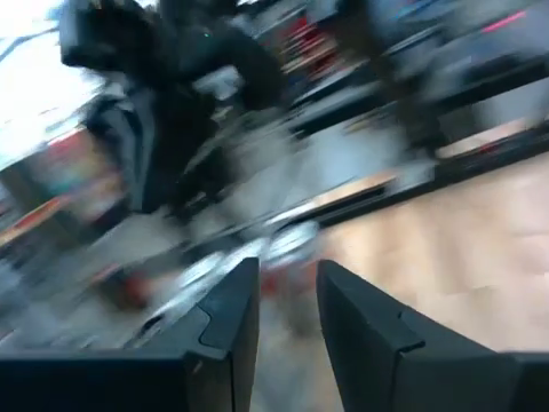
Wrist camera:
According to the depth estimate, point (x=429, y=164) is 731 millimeters from the camera.
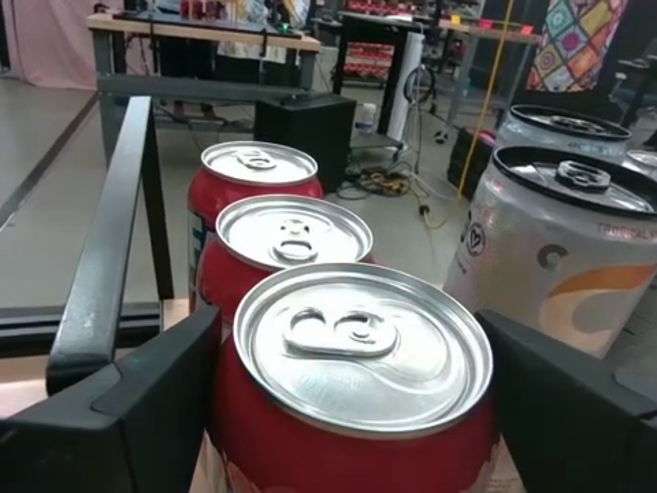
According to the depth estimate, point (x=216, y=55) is 2856 millimeters from the camera.
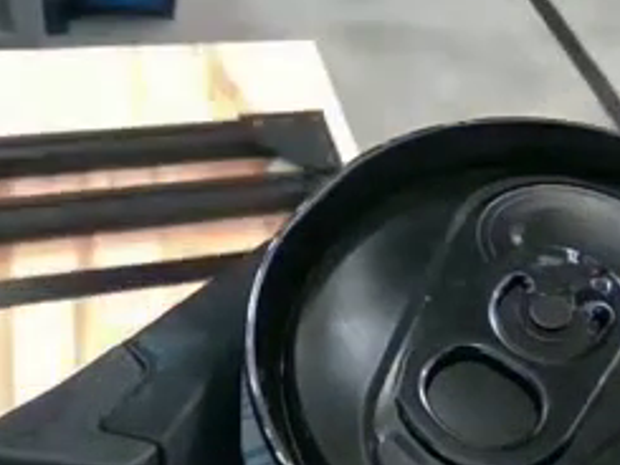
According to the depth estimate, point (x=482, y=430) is 73 millimeters from the camera.
